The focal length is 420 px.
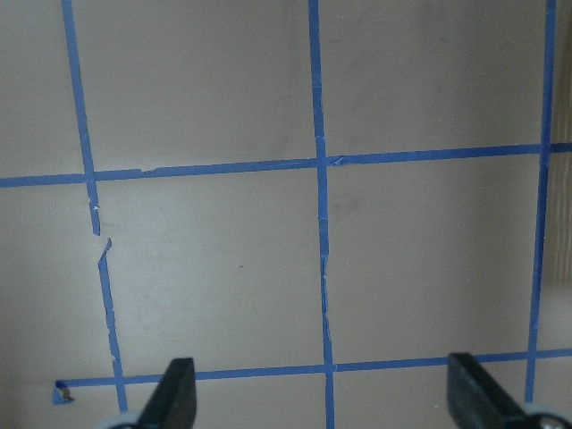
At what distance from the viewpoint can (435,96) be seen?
426 mm

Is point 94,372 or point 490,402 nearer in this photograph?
point 490,402

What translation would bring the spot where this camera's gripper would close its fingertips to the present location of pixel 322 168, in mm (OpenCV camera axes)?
(24, -106, 279)

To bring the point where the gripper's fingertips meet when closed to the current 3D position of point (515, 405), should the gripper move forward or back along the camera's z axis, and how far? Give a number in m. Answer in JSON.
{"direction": "back", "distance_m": 0.049}

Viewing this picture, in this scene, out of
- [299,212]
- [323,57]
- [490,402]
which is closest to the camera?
[490,402]

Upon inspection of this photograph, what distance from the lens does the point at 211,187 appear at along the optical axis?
44.1 cm

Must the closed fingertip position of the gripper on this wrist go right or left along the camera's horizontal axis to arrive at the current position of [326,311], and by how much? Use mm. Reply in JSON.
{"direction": "right", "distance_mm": 32}

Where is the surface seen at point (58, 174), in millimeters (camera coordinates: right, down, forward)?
(-241, -42, 437)

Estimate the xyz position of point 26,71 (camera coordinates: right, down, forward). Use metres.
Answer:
(-0.264, -0.145, 0.417)

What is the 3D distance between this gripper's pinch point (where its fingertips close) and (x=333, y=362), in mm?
344

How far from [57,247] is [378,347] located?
0.38 m

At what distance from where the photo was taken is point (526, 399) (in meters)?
0.49

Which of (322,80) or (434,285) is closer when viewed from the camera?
(322,80)

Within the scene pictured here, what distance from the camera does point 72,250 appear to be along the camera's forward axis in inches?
17.85

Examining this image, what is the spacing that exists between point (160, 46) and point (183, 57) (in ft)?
0.08

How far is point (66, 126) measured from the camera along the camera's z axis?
1.403 ft

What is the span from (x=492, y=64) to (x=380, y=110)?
0.12 meters

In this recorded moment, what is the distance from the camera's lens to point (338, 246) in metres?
0.46

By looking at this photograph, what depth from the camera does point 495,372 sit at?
1.596 ft

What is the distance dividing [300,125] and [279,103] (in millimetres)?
31

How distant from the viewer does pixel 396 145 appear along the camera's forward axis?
0.43 m

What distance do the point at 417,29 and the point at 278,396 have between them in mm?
430

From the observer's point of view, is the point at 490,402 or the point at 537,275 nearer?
the point at 490,402

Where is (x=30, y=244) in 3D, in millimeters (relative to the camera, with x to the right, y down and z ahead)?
(-280, 33, 452)

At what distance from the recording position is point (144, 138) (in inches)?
16.95

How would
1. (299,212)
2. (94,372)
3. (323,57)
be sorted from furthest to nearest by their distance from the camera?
(94,372)
(299,212)
(323,57)

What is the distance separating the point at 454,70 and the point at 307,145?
16.6cm
